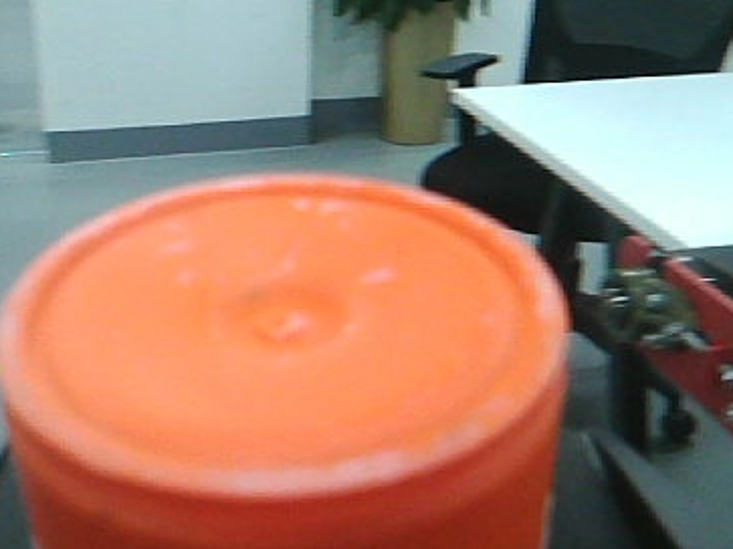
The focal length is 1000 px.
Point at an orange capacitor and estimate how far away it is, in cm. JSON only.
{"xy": [281, 386], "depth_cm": 7.7}
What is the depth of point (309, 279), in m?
0.088
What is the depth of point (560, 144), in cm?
134.1
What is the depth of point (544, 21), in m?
2.397
